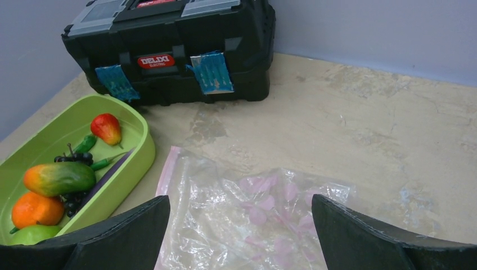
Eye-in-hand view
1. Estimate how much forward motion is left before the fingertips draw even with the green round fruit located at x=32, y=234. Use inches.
~4.2 in.
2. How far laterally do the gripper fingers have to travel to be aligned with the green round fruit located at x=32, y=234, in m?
Left by 0.342 m.
